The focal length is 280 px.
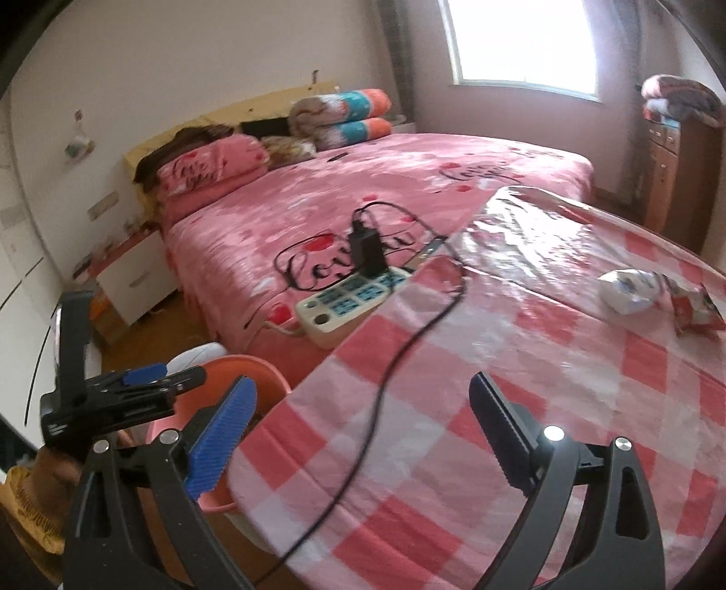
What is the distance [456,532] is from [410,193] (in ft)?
2.550

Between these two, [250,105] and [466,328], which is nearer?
[466,328]

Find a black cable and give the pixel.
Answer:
(394, 358)

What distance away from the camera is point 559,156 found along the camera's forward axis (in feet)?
3.244

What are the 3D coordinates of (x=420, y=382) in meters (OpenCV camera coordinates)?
(0.040, 0.060, 0.196)

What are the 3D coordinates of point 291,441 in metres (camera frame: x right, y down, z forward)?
(-0.053, 0.100, 0.177)

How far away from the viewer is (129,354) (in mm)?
1140

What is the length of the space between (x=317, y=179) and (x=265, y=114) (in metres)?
1.237

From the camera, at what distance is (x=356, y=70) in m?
2.091

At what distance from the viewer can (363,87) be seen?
2234 mm

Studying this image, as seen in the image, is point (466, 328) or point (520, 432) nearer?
point (520, 432)

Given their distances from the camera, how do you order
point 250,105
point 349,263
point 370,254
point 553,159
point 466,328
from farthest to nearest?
1. point 250,105
2. point 553,159
3. point 349,263
4. point 370,254
5. point 466,328

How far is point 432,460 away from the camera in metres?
0.151

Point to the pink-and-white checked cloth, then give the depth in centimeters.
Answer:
(521,363), 18.7 centimeters

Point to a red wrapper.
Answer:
[694,309]

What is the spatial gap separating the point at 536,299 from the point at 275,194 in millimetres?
1091

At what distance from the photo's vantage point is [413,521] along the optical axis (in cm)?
12.3

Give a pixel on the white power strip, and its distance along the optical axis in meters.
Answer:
(349, 304), 0.373 meters

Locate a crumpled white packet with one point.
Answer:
(628, 290)

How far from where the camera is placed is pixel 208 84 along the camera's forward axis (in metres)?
1.336

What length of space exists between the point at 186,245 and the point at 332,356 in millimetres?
968

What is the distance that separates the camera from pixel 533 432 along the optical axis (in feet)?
0.224

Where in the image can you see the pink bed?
[363,199]
